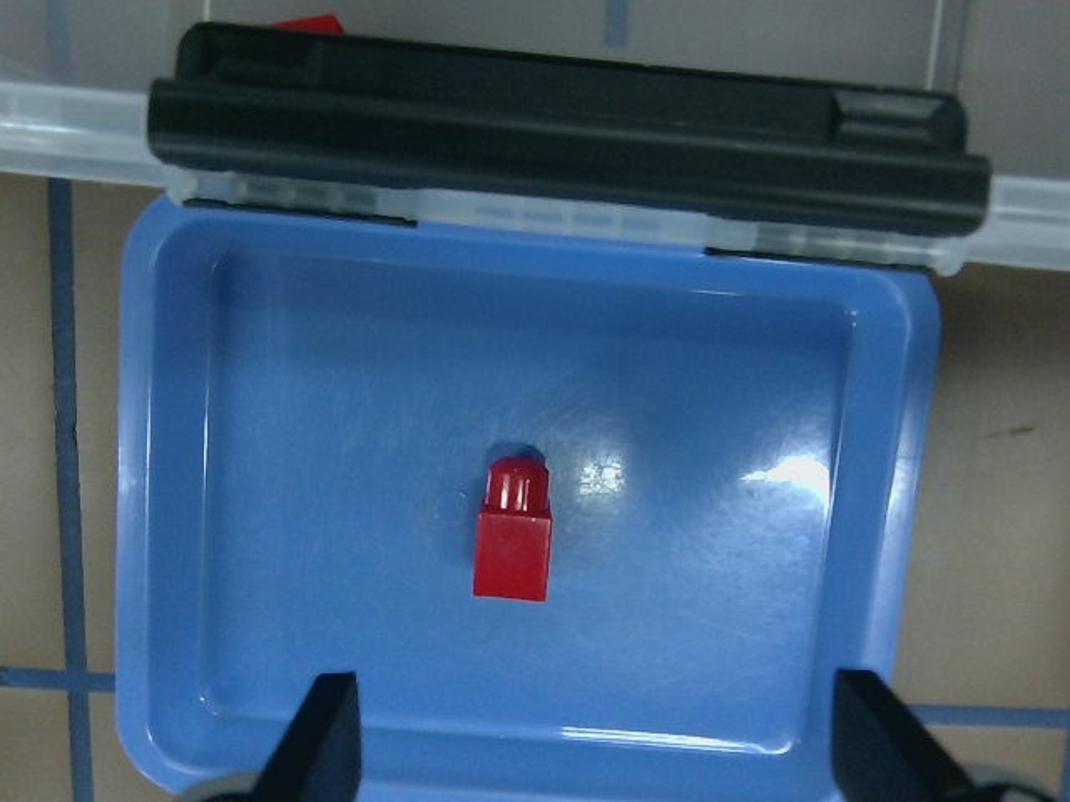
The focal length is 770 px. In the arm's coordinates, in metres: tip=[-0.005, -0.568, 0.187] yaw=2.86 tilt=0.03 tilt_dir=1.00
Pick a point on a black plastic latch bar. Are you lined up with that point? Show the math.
Black plastic latch bar: pixel (552, 124)
Where the gripper would land: (570, 475)
Error right in the picture ≈ -0.010 m
Error up in the picture ≈ 0.116 m
Picture right, in the arm's axes = (cos(yaw), sin(yaw)) = (cos(2.86), sin(2.86)) = (-0.961, 0.278)
Picture up, in the arm's axes = (-sin(yaw), cos(yaw)) = (-0.278, -0.961)
Move = error right × picture right + error up × picture up = -0.010 × (-0.961, 0.278) + 0.116 × (-0.278, -0.961) = (-0.023, -0.114) m
Target = tip + move = (-0.005, -0.568) + (-0.023, -0.114) = (-0.028, -0.682) m
Length of the move = √((-0.023)² + (-0.114)²) = 0.116 m
Lined up (within 0.02 m)? 0.116 ≥ 0.02, so no
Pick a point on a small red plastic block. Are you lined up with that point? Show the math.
Small red plastic block: pixel (510, 550)
Where the gripper would land: (570, 475)
Error right in the picture ≈ -0.025 m
Error up in the picture ≈ -0.024 m
Picture right, in the arm's axes = (cos(yaw), sin(yaw)) = (cos(2.86), sin(2.86)) = (-0.961, 0.278)
Picture up, in the arm's axes = (-sin(yaw), cos(yaw)) = (-0.278, -0.961)
Move = error right × picture right + error up × picture up = -0.025 × (-0.961, 0.278) + (-0.024) × (-0.278, -0.961) = (0.031, 0.016) m
Target = tip + move = (-0.005, -0.568) + (0.031, 0.016) = (0.026, -0.552) m
Length of the move = √(0.031² + 0.016²) = 0.035 m
Lined up (within 0.02 m)? 0.035 ≥ 0.02, so no
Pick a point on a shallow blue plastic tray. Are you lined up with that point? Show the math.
Shallow blue plastic tray: pixel (736, 670)
Where the gripper would land: (570, 475)
Error right in the picture ≈ 0.077 m
Error up in the picture ≈ -0.094 m
Picture right, in the arm's axes = (cos(yaw), sin(yaw)) = (cos(2.86), sin(2.86)) = (-0.961, 0.278)
Picture up, in the arm's axes = (-sin(yaw), cos(yaw)) = (-0.278, -0.961)
Move = error right × picture right + error up × picture up = 0.077 × (-0.961, 0.278) + (-0.094) × (-0.278, -0.961) = (-0.048, 0.112) m
Target = tip + move = (-0.005, -0.568) + (-0.048, 0.112) = (-0.053, -0.456) m
Length of the move = √((-0.048)² + 0.112²) = 0.122 m
Lined up (within 0.02 m)? 0.122 ≥ 0.02, so no
